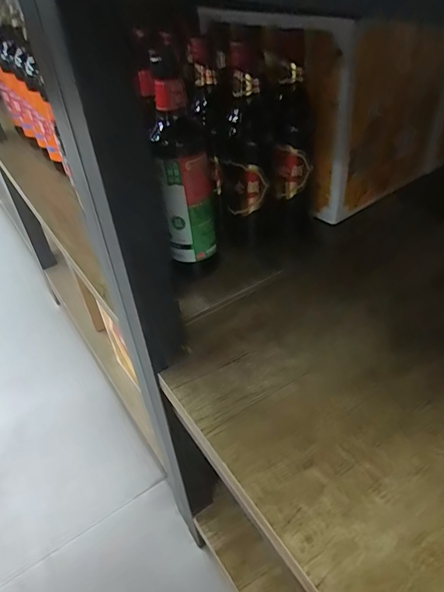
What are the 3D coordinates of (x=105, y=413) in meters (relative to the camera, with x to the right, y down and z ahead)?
(-0.273, 0.275, 0.989)

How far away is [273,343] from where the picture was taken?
43.4 cm

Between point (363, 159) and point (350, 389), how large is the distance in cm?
31.8

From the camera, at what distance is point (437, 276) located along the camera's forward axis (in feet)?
1.593

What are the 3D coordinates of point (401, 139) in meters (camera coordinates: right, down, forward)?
(0.247, -0.215, 0.580)

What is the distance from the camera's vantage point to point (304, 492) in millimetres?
323

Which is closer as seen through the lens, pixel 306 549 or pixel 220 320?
pixel 306 549

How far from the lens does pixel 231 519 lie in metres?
0.646

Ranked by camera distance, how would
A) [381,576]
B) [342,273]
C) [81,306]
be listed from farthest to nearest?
[81,306]
[342,273]
[381,576]

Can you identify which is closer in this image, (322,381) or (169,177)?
(322,381)

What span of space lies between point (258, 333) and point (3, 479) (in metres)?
0.736

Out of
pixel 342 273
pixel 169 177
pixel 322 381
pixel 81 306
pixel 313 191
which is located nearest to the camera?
pixel 322 381

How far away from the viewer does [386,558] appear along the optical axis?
11.35 inches

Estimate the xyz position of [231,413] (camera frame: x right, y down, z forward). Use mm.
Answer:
(9, 106, 382)

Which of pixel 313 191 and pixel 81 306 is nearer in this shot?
pixel 313 191

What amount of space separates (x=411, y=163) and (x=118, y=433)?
777 millimetres

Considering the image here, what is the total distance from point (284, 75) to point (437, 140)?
0.307 metres

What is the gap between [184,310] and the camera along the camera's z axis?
485 millimetres

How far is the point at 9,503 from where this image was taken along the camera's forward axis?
32.73 inches

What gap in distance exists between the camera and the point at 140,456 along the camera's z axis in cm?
86.8

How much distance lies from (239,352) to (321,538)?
183 millimetres

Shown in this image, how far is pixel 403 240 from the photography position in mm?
547

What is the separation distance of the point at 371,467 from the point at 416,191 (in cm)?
47.5
